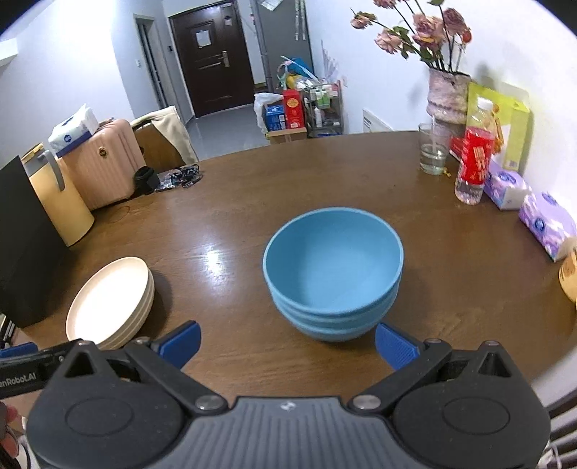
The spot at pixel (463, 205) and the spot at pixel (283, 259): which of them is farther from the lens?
the spot at pixel (463, 205)

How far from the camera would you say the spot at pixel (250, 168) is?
26.9 inches

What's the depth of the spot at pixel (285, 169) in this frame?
25.6 inches

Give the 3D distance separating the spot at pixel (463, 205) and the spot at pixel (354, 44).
57.6 inches

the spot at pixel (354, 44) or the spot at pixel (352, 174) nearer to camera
the spot at pixel (352, 174)

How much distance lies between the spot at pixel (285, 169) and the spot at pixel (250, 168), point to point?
4.0 inches

